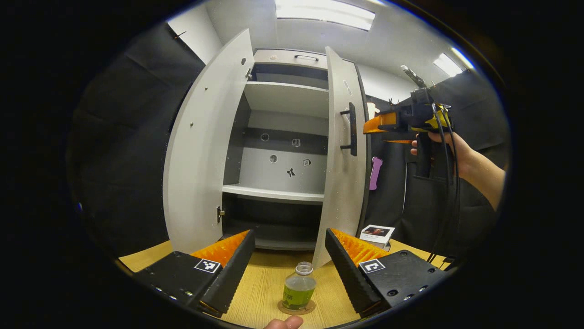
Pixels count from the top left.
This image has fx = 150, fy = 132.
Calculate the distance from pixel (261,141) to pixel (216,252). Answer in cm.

64.8

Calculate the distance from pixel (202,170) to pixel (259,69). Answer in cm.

56.3

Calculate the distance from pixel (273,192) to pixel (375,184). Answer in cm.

84.5

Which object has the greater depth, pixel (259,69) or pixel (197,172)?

pixel (259,69)

